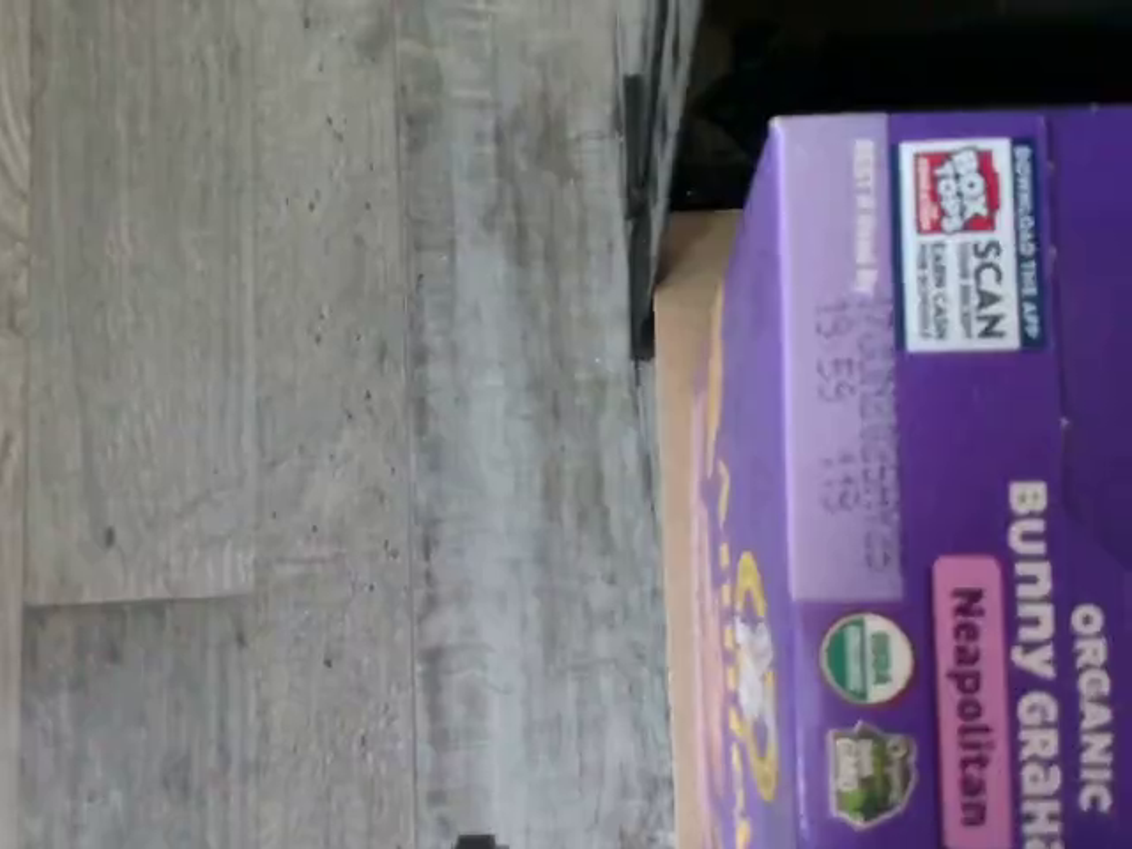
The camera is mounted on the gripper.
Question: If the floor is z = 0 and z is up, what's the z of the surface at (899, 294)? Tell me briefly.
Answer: It's 27.5 cm up.

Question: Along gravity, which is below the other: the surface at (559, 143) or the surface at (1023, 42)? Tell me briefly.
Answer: The surface at (559, 143) is lower.

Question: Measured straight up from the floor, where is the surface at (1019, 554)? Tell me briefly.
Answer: It's 27.6 cm up.

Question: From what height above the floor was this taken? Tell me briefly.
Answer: The camera is at 39.5 cm.

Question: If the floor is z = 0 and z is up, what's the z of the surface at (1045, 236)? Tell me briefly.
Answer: It's 27.6 cm up.

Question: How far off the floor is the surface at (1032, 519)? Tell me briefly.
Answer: Its height is 27.6 cm.

